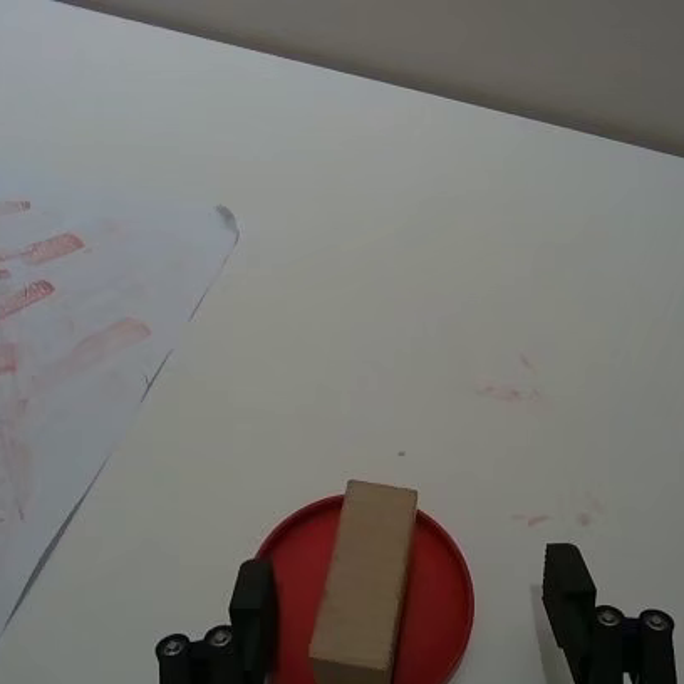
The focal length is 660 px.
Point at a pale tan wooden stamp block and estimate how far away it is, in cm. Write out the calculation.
Location: (364, 587)
Edge pixels: (326, 584), (402, 596)
Apparent size = √((402 - 326)² + (596 - 584)²) = 77 px
True size ≈ 1.9 cm
Depth = focal length × true size / apparent size = 660 × 1.9 / 77 = 16.3 cm
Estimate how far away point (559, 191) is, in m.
0.302
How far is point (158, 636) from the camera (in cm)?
18.3
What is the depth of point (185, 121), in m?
0.318
